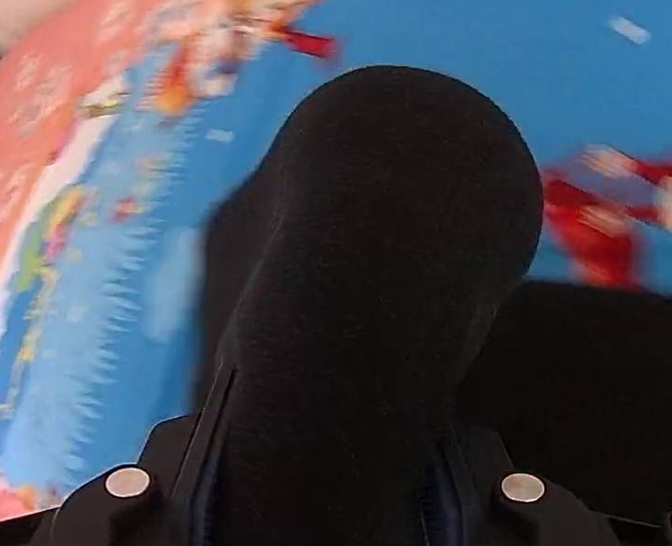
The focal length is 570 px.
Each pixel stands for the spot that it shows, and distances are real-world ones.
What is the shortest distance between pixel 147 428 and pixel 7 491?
32.6 centimetres

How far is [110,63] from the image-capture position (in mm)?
859

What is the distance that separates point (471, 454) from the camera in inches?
3.41

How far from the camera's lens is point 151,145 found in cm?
61.7

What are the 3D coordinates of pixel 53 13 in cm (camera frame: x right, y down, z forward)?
(-83.0, -75.1, 140.6)

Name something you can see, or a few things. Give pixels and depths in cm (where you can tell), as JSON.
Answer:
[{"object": "pink floral cover", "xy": [16, 178]}, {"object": "black pants", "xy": [397, 198]}, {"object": "blue cartoon-print sheet", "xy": [645, 40], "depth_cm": 28.6}]

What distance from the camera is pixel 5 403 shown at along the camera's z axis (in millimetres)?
653

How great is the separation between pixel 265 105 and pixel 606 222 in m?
0.33

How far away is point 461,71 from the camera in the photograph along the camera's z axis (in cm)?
36.8

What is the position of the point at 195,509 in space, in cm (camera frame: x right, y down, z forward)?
(-1.9, 3.3, 7.4)

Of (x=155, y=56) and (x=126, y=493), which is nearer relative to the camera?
(x=126, y=493)

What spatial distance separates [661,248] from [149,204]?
18.80 inches

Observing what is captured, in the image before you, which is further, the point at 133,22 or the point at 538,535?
the point at 133,22

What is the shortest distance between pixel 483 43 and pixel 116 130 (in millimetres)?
555

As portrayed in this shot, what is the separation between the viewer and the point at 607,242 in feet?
0.88

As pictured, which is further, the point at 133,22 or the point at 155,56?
the point at 133,22

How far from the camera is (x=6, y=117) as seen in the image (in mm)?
1284

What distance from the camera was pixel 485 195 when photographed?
10.0cm
